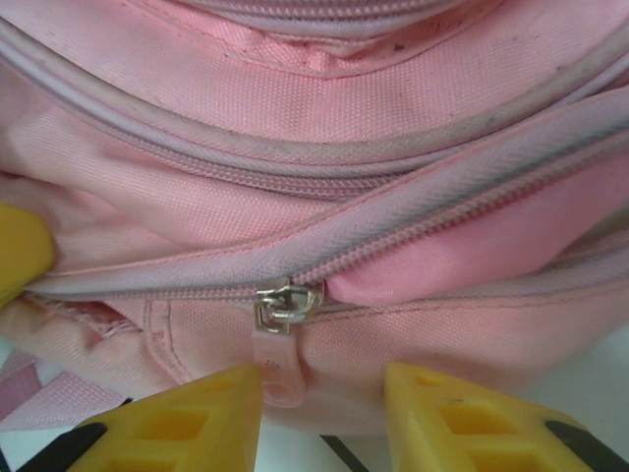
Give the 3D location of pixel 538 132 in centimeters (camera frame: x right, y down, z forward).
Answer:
(3.8, -1.8, 6.5)

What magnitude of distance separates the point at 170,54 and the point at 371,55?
0.143ft

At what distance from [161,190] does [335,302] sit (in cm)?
4.7

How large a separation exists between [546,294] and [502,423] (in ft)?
0.108

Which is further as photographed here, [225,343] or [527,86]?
[225,343]

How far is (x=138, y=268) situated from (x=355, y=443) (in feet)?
0.302

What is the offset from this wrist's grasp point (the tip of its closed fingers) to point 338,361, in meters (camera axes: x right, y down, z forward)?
(0.004, -0.005, 0.001)

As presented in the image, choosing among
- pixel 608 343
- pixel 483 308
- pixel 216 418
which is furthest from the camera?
pixel 608 343

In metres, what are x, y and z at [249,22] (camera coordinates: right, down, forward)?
(-0.013, -0.043, 0.076)

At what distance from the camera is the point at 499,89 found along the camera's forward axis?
0.245 ft

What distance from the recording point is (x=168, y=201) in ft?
0.289

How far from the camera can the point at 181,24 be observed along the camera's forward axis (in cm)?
8.5

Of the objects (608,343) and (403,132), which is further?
(608,343)

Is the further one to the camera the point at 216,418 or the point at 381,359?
the point at 381,359

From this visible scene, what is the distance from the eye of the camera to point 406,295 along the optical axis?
81mm

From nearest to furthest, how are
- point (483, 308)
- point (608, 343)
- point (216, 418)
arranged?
point (216, 418), point (483, 308), point (608, 343)

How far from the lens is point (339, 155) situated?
7.8cm

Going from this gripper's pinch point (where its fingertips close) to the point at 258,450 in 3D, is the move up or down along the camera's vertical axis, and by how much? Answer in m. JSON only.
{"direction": "down", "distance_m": 0.040}

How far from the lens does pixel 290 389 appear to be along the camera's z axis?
97 millimetres

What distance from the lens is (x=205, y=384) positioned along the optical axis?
0.255 feet

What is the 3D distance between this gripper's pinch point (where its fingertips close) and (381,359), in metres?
0.015

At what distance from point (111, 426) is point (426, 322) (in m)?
0.066

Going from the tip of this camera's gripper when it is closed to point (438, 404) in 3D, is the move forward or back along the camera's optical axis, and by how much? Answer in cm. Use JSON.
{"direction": "back", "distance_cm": 2.4}

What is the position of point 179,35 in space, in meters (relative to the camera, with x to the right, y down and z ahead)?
(-0.030, -0.045, 0.086)

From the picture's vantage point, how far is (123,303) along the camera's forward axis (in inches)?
3.94

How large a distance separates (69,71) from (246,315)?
0.069 metres

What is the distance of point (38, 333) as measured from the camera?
106 millimetres
